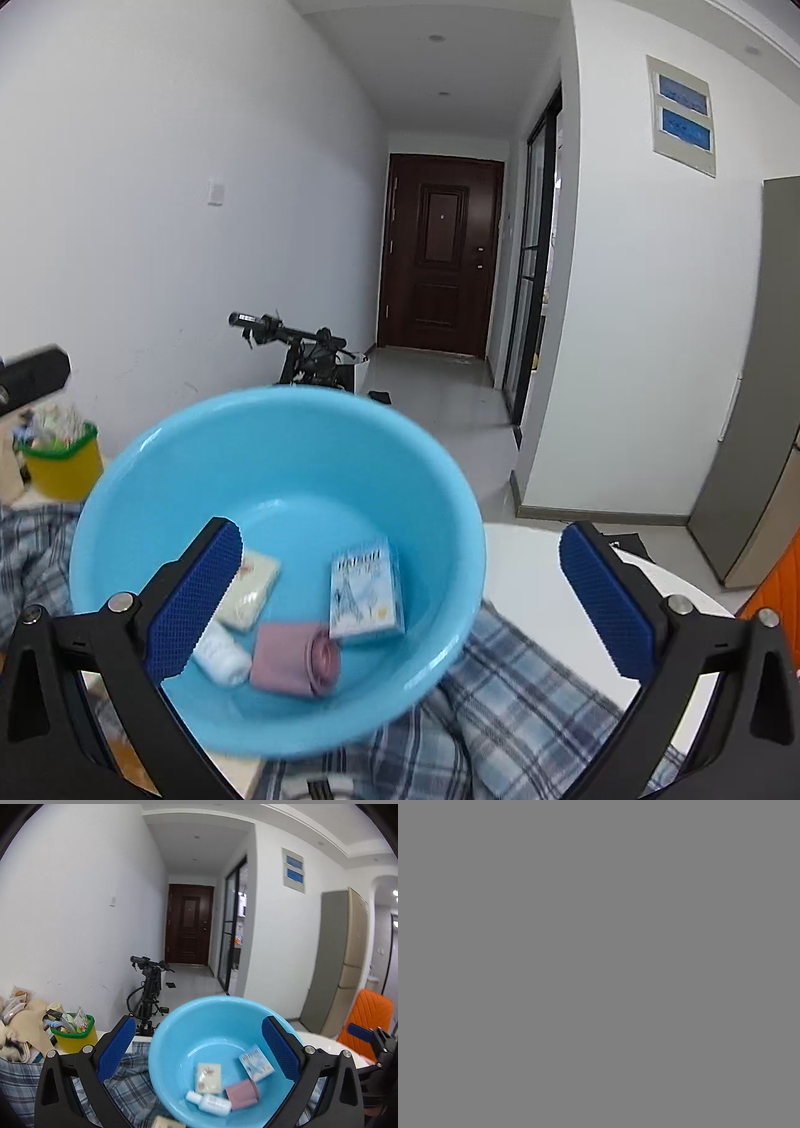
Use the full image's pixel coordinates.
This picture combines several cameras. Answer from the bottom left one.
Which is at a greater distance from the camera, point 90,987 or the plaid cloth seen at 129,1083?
Point 90,987.
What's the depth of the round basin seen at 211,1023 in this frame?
35.9 cm.
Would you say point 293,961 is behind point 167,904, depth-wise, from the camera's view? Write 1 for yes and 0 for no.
0
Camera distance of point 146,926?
206.4 cm.
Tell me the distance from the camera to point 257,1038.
33.9 cm.
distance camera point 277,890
124.7 cm.
